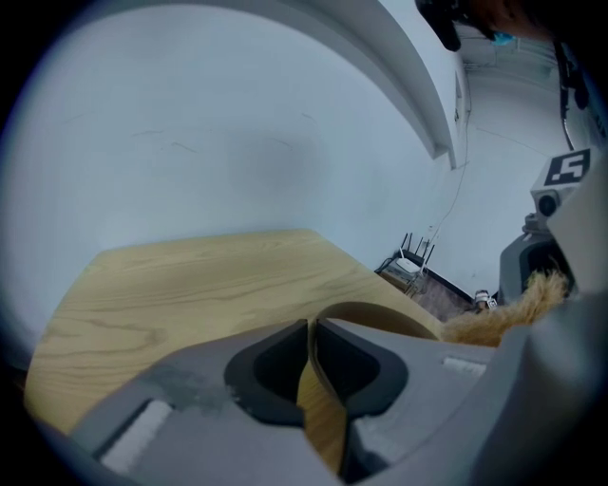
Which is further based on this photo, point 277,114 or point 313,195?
point 313,195

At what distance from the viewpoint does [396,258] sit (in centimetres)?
111.8

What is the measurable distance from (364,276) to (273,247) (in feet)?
0.638

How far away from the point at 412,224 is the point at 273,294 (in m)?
1.254

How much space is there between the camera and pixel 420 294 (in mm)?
1168

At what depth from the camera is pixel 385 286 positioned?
0.246m

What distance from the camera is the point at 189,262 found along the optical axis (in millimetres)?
207

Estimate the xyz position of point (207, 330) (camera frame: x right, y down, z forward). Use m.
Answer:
(-0.109, 0.094, 0.126)

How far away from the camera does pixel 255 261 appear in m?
0.248

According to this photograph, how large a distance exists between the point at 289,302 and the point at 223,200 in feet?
0.878

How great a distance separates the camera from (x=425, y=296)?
1.162 meters

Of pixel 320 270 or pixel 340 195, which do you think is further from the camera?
pixel 340 195

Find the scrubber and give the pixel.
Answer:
(494, 322)

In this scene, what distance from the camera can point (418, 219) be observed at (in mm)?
1052

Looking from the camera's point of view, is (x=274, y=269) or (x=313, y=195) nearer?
(x=274, y=269)

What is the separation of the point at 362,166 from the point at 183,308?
61.5 centimetres

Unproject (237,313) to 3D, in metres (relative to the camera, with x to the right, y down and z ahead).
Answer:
(-0.084, 0.083, 0.155)

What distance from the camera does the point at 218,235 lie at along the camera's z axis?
305 millimetres
